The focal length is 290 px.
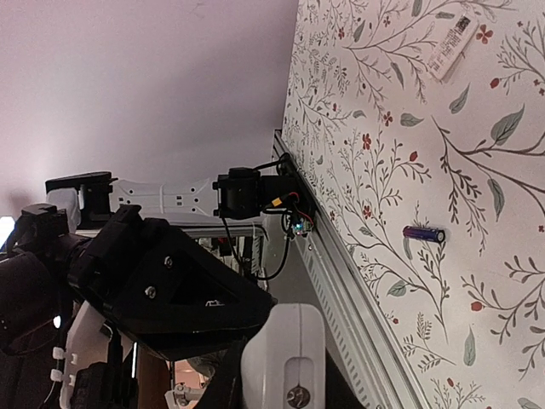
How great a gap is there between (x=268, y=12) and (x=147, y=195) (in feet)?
1.48

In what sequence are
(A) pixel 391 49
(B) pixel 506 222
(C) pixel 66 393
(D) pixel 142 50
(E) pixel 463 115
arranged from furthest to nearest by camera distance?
(D) pixel 142 50, (A) pixel 391 49, (E) pixel 463 115, (B) pixel 506 222, (C) pixel 66 393

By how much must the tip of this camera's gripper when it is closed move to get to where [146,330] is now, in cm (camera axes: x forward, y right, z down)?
(3.7, -6.7, 1.3)

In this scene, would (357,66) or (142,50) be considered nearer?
(357,66)

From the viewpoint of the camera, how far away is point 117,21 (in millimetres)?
480

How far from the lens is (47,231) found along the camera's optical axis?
20.1 cm

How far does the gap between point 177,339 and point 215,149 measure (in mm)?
602

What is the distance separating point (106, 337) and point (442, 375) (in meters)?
0.25

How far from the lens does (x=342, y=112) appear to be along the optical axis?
0.36 meters

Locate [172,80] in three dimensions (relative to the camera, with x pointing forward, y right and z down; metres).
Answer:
(0.587, -0.228, -0.276)

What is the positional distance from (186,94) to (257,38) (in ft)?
0.66

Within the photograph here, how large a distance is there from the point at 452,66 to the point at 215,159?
0.62 metres

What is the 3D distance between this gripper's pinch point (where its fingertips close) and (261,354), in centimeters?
3.3

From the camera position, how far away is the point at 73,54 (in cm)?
49.1

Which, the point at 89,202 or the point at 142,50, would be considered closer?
the point at 89,202

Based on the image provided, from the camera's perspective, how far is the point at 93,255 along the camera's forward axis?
136 mm

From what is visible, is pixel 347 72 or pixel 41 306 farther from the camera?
pixel 347 72

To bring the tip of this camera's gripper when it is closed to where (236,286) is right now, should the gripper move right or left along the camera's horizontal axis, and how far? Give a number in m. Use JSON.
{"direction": "left", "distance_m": 0.021}

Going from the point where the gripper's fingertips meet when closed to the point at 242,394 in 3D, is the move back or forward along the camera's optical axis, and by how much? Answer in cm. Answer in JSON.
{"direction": "back", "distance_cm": 2.7}

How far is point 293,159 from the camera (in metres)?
0.57

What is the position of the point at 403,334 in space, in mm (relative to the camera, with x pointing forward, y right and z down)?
(237, 122, 124)

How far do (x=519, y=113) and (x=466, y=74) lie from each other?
0.05m

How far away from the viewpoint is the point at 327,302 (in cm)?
41.0

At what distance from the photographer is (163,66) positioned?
0.56 meters

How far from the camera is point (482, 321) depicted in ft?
0.50

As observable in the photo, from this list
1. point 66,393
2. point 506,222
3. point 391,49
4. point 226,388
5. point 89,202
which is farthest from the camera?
point 89,202

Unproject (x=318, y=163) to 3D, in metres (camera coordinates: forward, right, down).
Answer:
(0.444, 0.069, -0.062)
